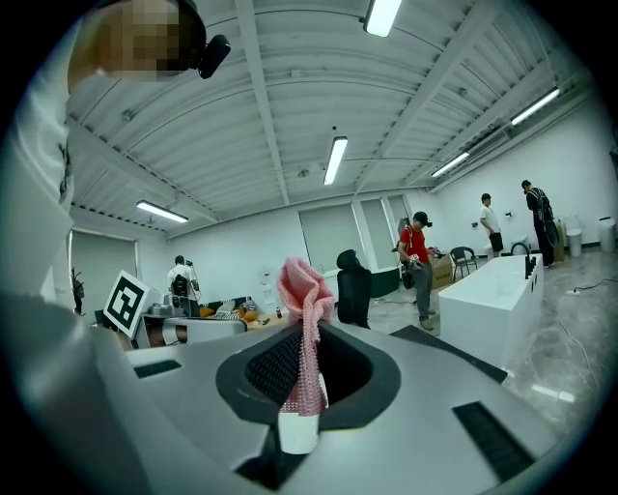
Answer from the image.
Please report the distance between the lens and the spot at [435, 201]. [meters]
Roughly 4.268m.
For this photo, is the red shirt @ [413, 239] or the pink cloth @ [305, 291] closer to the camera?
The pink cloth.
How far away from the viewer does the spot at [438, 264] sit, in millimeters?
Roughly 2458mm.
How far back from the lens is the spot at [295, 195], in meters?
Roughly 3.732m.
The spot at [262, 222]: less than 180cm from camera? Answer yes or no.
No.
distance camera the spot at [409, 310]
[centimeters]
Roughly 210.2cm.
